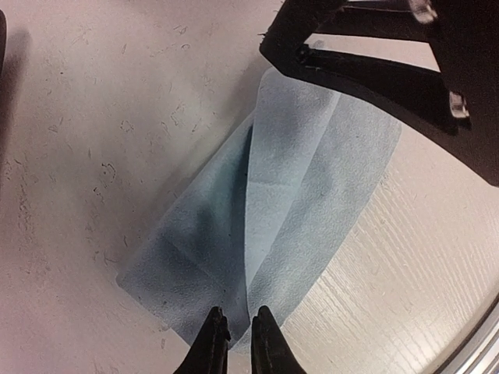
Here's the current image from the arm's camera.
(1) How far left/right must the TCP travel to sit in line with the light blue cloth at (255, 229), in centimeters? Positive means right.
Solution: +0.6
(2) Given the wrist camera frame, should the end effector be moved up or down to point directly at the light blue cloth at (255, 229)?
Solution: up
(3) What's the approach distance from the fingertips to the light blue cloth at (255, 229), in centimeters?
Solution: 2.8
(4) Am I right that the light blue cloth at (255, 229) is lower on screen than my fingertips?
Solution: no
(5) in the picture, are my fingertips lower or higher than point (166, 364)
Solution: higher
